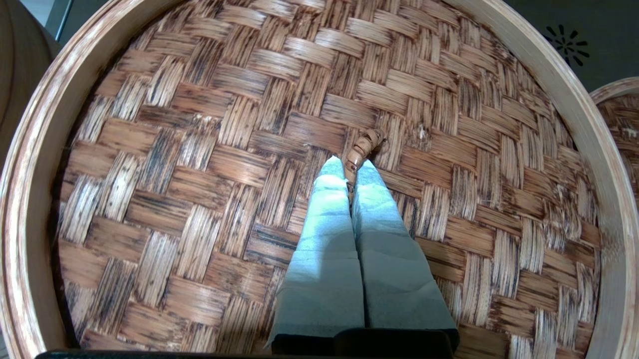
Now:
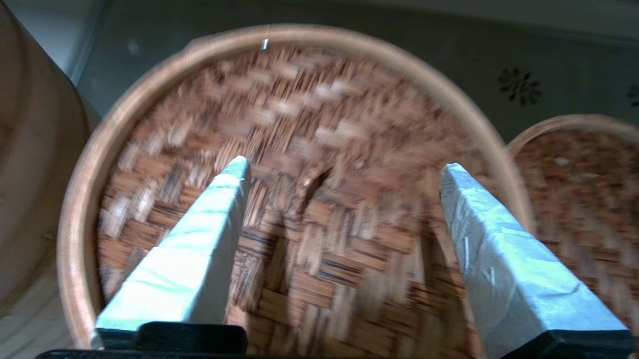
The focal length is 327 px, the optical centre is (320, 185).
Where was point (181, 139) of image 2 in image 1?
[167, 98]
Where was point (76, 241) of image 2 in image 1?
[18, 254]
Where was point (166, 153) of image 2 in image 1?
[147, 118]
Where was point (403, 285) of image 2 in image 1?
[486, 301]
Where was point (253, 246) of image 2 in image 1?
[281, 255]
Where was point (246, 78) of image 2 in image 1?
[254, 11]
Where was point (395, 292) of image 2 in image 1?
[477, 311]
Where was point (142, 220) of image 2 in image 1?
[117, 217]
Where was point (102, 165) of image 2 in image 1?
[53, 137]
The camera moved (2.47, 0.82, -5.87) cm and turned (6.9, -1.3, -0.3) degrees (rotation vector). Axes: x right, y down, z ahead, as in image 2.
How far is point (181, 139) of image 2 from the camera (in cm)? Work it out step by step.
Same point in image 1: (167, 98)
Lens distortion: small
Corrected for the turn = (167, 98) rotated by (-6.9, 1.3, 0.3) degrees = (180, 139)
Shift in x = 180 - 181 = -1 px, too small to triangulate
Depth by eye ≈ 21.1 cm
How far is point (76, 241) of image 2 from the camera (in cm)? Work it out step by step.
Same point in image 1: (18, 254)
Lens distortion: small
Corrected for the turn = (18, 254) rotated by (-6.9, 1.3, 0.3) degrees = (21, 293)
Shift in x = 21 - 76 = -55 px
Pixels from centre = 21 - 320 = -299 px
Depth = (focal length * move right - pixels from centre * move ahead) / shift = (327 * 2.47 - (-299) * (-5.87)) / (-55) = (807.69 - 1755.13) / (-55) = -947.44 / (-55) = 17.2 cm
